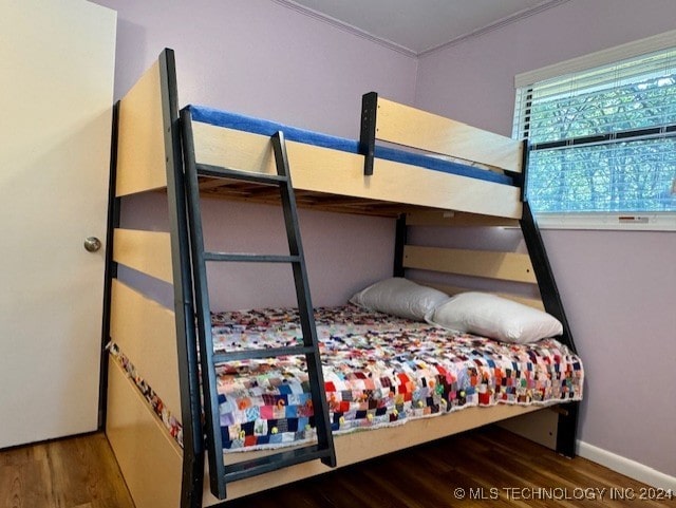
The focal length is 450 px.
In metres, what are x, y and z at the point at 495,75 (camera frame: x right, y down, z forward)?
(1.00, -1.13, 2.86)

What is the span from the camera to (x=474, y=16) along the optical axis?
9.12 feet

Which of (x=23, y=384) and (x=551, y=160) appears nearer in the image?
(x=23, y=384)

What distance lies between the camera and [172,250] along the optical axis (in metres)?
1.25

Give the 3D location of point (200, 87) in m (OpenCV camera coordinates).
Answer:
(-0.76, -0.92, 2.49)

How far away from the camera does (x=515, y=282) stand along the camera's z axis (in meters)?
2.65

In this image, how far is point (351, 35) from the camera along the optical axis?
3.06 meters

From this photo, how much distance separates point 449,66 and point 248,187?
1.93 m

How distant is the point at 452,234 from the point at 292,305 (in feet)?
3.85

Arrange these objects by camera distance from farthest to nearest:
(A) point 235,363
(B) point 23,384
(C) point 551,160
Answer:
(C) point 551,160, (B) point 23,384, (A) point 235,363

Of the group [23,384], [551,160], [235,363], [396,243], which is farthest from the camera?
[396,243]

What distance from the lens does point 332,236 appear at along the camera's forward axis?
3.05m

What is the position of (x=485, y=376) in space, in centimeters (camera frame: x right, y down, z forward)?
(60, 50, 184)

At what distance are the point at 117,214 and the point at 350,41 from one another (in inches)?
74.8

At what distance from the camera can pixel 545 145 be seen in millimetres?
2580

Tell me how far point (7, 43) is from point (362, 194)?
5.48 feet

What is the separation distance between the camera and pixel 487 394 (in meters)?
1.84

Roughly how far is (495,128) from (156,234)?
2230 millimetres

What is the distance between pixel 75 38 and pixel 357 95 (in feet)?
5.59

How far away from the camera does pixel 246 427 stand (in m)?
1.21

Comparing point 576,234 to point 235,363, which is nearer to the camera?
point 235,363

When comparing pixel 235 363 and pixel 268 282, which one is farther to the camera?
pixel 268 282

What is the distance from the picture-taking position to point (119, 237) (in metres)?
2.05
